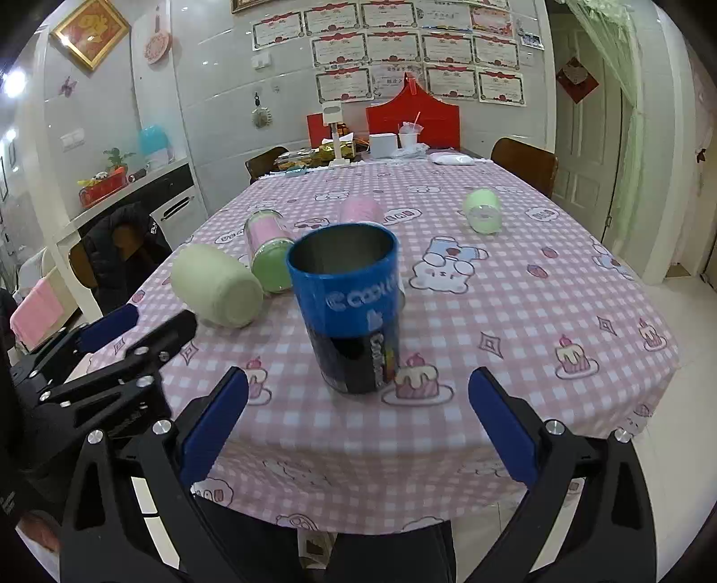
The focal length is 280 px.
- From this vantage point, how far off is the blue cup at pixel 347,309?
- 0.146 metres
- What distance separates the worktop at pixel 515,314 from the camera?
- 0.248 metres
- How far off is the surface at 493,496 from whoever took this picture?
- 0.232 metres
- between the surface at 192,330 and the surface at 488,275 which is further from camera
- the surface at 488,275
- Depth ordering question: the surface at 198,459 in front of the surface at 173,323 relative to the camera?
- yes
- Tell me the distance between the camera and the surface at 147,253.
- 0.933 metres
